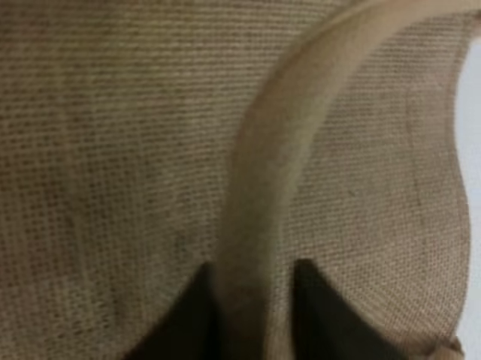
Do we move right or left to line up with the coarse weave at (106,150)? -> I'm going with left.
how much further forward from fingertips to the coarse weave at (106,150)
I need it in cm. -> 2 centimeters or so.
